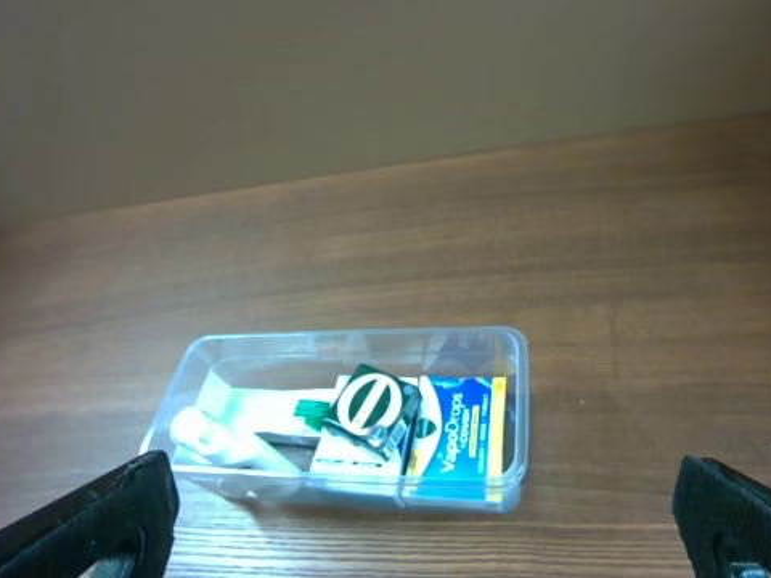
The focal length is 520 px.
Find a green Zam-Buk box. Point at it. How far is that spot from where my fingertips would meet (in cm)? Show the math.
Where the fingertips would meet: pixel (437, 478), depth ≈ 9.5 cm
Green Zam-Buk box: pixel (373, 410), depth ≈ 43.5 cm
Ahead = object depth - fingertip depth = 43.5 - 9.5 = 34.0 cm
Right of the fingertips ≈ -5.4 cm
Down from the fingertips ≈ 6.8 cm
Distance = sqrt(ahead^2 + right^2 + down^2) = sqrt(34.0^2 + (-5.4)^2 + 6.8^2) = 35.1 cm
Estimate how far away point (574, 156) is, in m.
0.699
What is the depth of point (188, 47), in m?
0.640
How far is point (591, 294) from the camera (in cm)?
55.0
